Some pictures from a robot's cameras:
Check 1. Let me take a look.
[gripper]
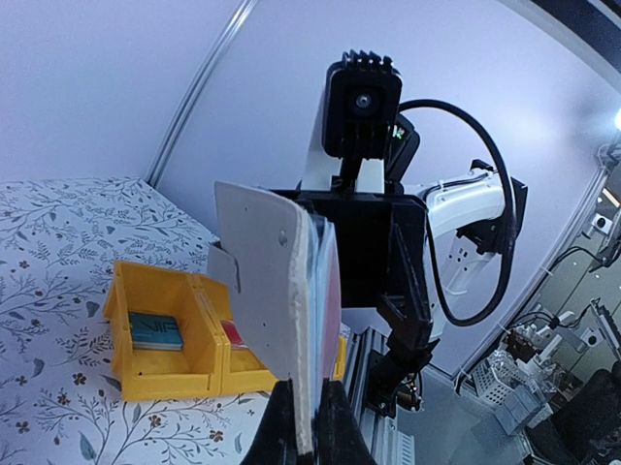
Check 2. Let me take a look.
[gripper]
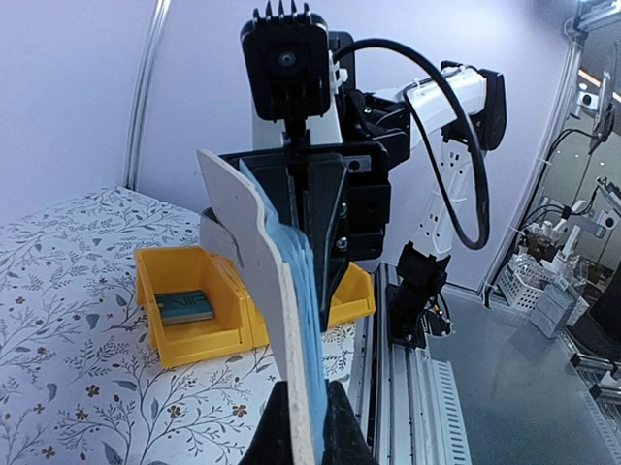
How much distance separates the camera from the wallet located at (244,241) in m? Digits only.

0.121

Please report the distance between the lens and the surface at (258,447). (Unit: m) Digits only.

0.061

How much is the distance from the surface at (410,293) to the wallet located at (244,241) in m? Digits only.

0.503

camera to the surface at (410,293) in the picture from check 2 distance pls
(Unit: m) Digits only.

0.565

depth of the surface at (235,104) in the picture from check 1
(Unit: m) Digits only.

0.825

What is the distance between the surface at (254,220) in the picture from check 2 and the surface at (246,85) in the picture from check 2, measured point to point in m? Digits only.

0.728

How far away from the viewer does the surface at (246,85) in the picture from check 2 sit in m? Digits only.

0.739

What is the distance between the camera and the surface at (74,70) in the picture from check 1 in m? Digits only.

0.470

